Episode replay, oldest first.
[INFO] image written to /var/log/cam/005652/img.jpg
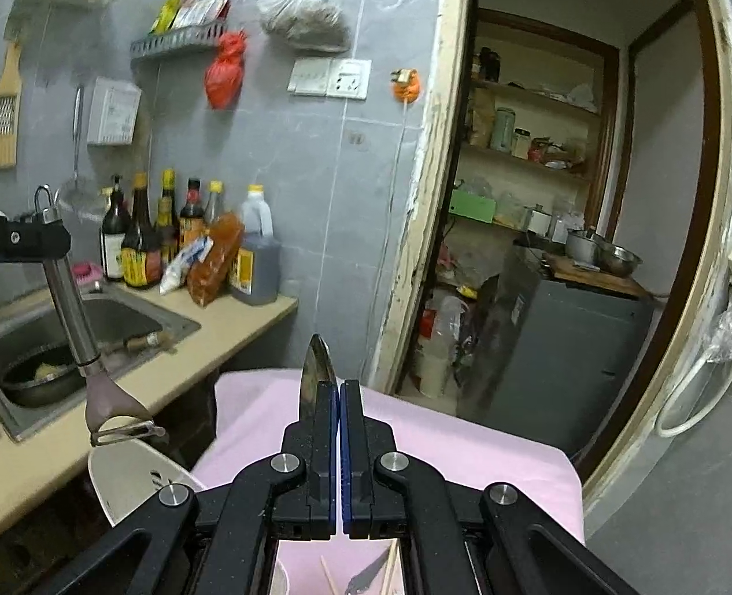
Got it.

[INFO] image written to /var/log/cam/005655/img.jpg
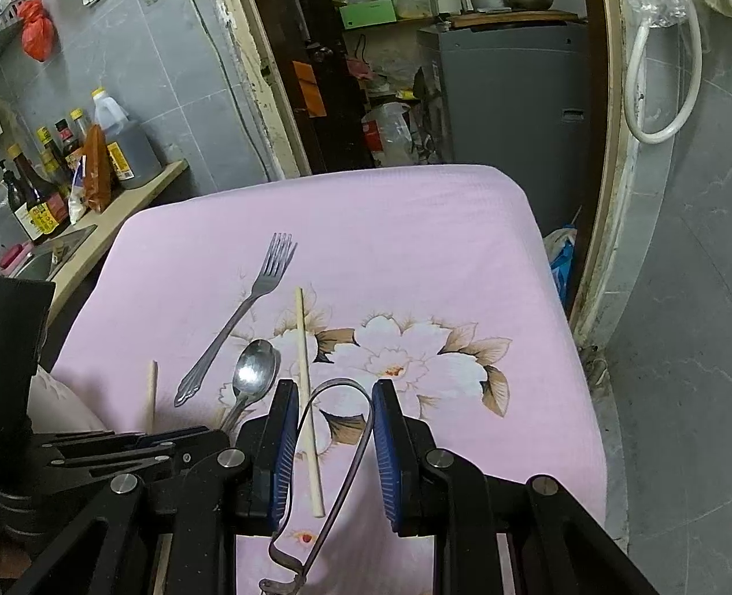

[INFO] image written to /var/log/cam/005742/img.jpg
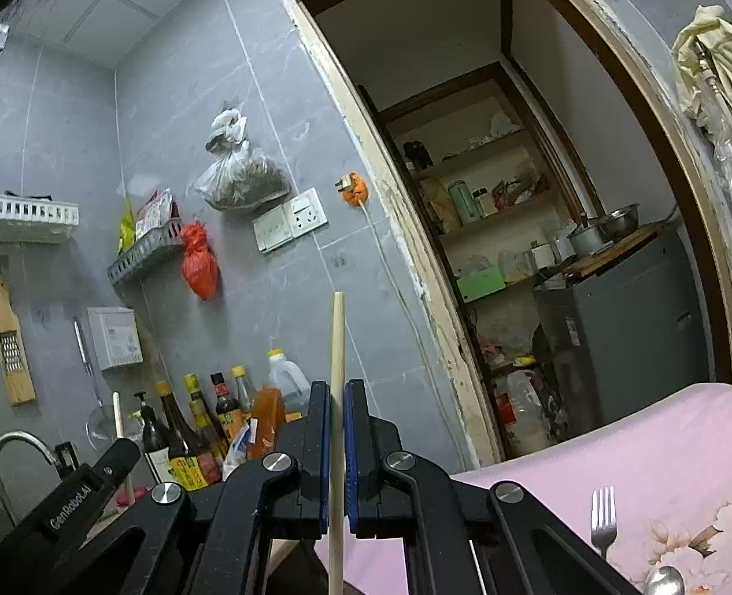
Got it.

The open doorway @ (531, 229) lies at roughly 1850 mm from the camera.
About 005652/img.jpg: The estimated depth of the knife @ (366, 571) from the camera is 280 mm.
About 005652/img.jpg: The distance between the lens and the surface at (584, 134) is 1584 mm.
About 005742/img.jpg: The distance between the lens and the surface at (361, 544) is 306 mm.
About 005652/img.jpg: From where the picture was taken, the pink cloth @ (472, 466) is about 426 mm away.
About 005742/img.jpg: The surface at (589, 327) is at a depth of 890 mm.
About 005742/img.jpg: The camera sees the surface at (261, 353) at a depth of 794 mm.
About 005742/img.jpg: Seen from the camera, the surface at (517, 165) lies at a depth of 1853 mm.
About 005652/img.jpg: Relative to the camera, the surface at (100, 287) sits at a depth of 680 mm.
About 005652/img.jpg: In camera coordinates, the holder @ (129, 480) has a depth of 212 mm.
